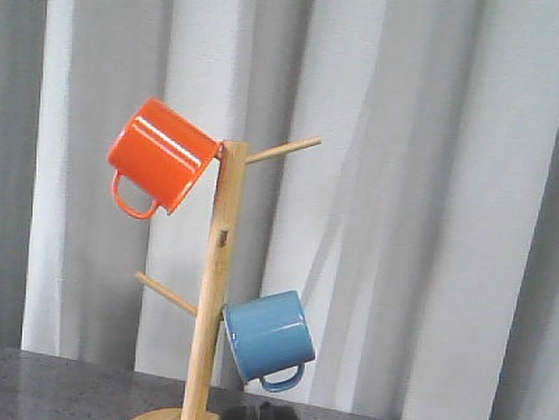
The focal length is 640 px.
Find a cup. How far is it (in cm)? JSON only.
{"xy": [269, 338], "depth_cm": 54.5}
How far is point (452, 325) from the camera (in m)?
0.693
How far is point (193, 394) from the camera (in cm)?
58.7
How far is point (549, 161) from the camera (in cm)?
61.9
